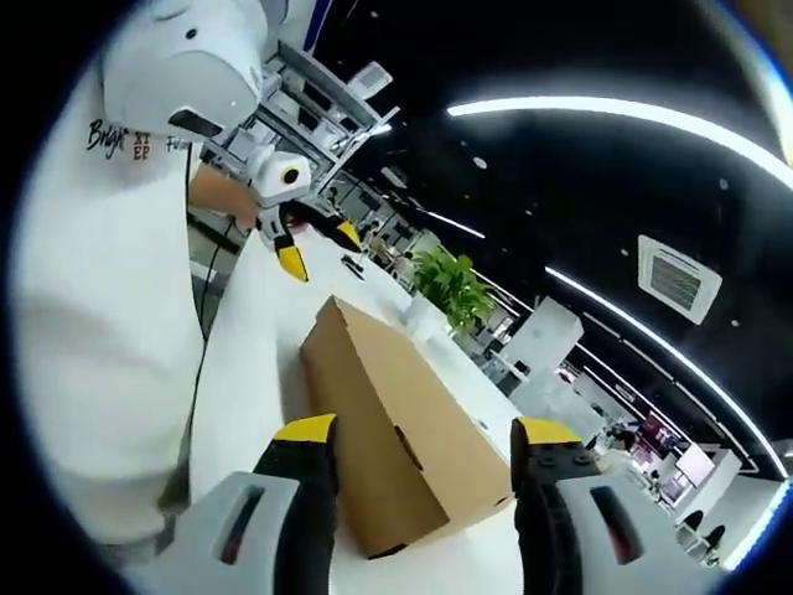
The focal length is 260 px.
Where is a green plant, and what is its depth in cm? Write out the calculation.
Location: (444, 278)
Edge pixels: (423, 252), (486, 319)
Apparent size = √((486 - 423)² + (319 - 252)²) = 92 px
Real size ≈ 33.6 cm
Depth = focal length × real size / apparent size = 260 × 33.6 / 92 = 95.0 cm
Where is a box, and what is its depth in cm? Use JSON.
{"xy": [423, 476], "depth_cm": 14.4}
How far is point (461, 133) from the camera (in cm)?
290.4
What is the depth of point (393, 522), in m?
0.14
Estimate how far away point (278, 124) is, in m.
1.78
